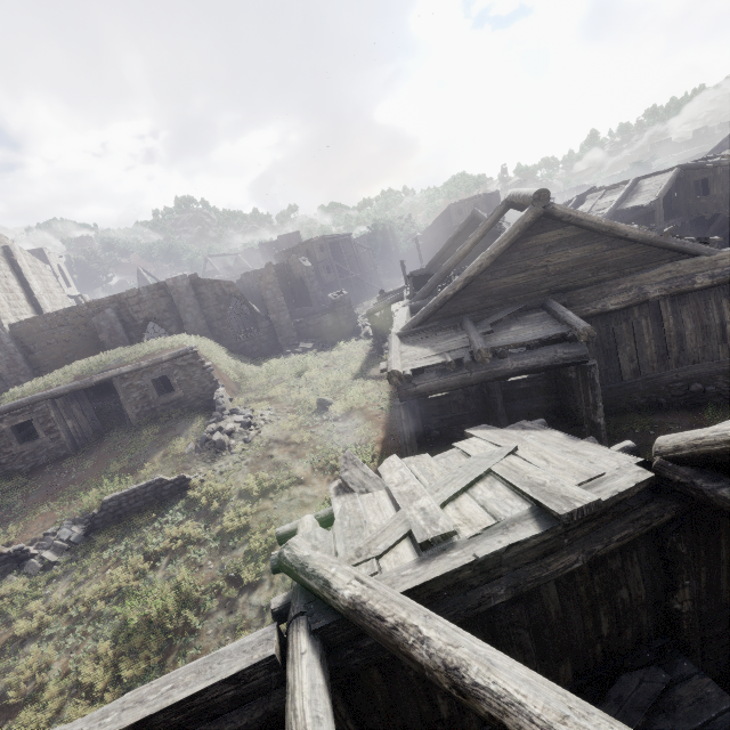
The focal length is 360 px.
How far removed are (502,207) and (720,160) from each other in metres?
17.2

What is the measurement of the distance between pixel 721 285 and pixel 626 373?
309 cm

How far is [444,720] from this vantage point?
4695 mm

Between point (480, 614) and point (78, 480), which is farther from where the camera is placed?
point (78, 480)

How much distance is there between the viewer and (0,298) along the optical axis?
68.9 feet

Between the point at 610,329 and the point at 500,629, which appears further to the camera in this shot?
the point at 610,329

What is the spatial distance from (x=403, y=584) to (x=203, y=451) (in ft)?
39.0

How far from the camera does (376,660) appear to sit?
3938 millimetres

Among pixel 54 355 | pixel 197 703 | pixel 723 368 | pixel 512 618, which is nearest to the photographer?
pixel 197 703

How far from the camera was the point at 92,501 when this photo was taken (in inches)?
484

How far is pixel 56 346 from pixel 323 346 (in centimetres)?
1588

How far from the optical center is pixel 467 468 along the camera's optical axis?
571 cm

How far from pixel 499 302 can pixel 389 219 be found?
2325 inches

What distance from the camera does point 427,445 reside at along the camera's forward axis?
11516 millimetres

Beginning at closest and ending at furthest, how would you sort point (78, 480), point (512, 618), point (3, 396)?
1. point (512, 618)
2. point (78, 480)
3. point (3, 396)

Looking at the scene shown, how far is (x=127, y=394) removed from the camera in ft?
52.9

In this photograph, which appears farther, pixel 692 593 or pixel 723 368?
pixel 723 368

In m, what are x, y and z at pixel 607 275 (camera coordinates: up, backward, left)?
(2.44, -9.95, -6.60)

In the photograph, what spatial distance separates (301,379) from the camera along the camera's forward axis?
1889 cm

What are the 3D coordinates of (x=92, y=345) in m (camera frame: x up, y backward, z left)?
(1.22, -22.38, 16.68)

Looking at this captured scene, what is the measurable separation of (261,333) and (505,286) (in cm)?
1915

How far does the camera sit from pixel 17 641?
28.4 feet

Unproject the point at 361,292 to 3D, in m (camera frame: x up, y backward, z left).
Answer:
(10.73, -54.06, 0.59)
